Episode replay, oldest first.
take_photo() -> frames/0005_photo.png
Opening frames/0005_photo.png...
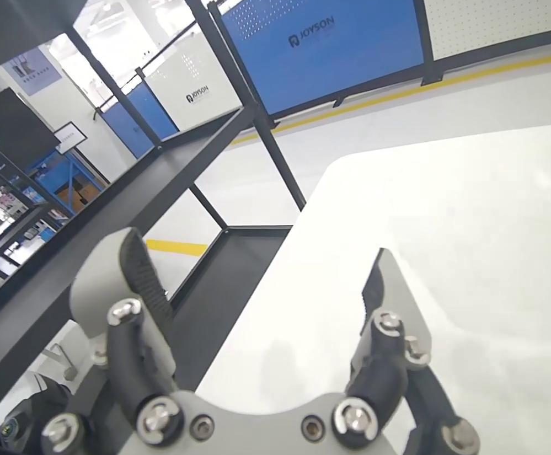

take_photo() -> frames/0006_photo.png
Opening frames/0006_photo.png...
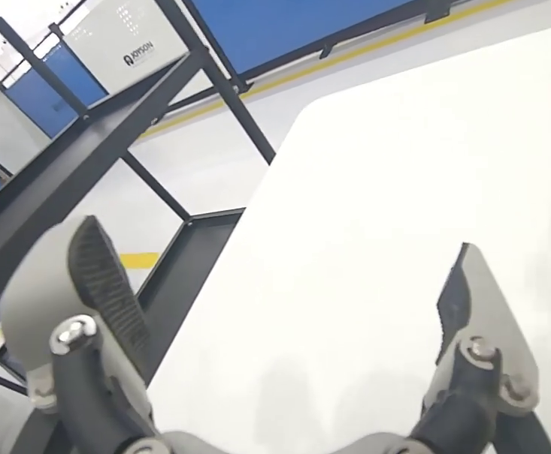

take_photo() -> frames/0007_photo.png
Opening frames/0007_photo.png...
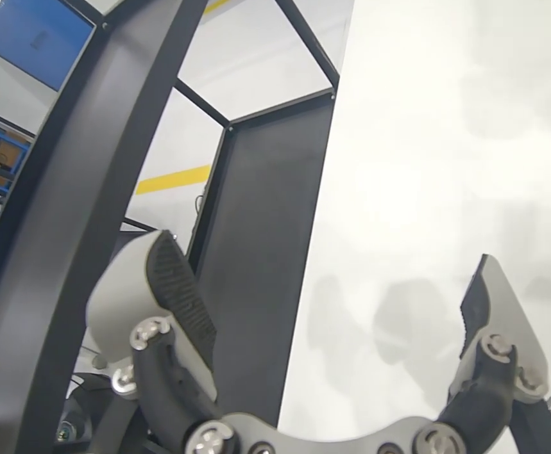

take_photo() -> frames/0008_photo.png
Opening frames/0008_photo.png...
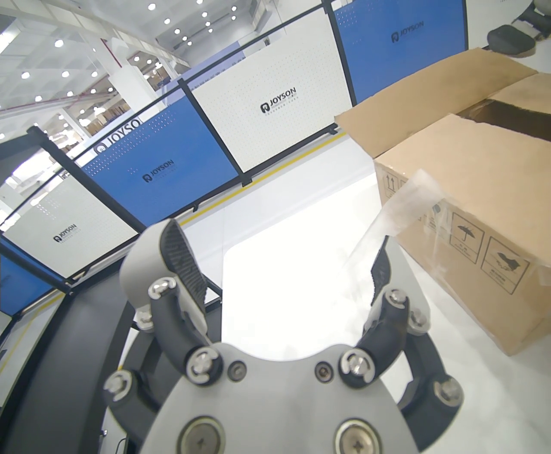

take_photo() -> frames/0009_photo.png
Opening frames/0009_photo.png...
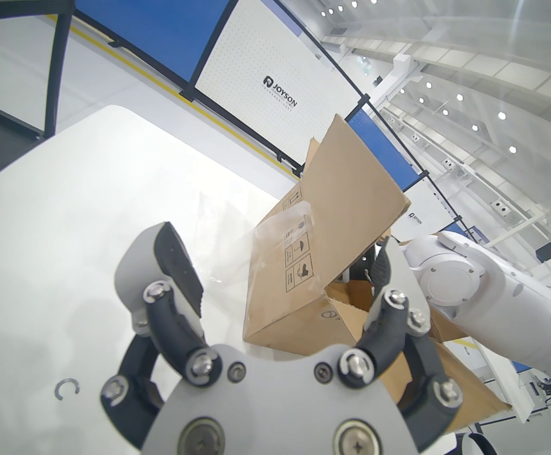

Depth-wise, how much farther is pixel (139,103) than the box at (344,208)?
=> The depth of pixel (139,103) minus the depth of the box at (344,208) comes out to 125.0 cm.
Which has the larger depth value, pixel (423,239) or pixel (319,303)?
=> Of pixel (423,239) and pixel (319,303), the camera is farther from pixel (423,239).
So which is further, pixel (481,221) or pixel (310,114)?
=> In this photo, of pixel (481,221) and pixel (310,114), the more distant one is pixel (481,221).
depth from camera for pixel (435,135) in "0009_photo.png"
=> The depth of pixel (435,135) in "0009_photo.png" is 684.4 cm.
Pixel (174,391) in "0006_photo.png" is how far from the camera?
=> The z-distance from the camera to pixel (174,391) in "0006_photo.png" is 25.1 cm.
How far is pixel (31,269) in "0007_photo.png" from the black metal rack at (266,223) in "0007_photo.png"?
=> Between pixel (31,269) in "0007_photo.png" and the black metal rack at (266,223) in "0007_photo.png", the distance is 39.7 cm.
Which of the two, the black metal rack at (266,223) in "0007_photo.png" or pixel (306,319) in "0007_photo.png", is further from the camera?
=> When the black metal rack at (266,223) in "0007_photo.png" and pixel (306,319) in "0007_photo.png" are compared by camera distance, the farther is the black metal rack at (266,223) in "0007_photo.png".
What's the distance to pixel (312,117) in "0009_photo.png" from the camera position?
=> Measured from the camera, pixel (312,117) in "0009_photo.png" is 220.1 cm away.
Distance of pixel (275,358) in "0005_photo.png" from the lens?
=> The range from the camera to pixel (275,358) in "0005_photo.png" is 22.8 cm.
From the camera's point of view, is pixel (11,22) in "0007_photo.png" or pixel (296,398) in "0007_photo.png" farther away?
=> As for pixel (296,398) in "0007_photo.png" and pixel (11,22) in "0007_photo.png", the farther away is pixel (11,22) in "0007_photo.png".
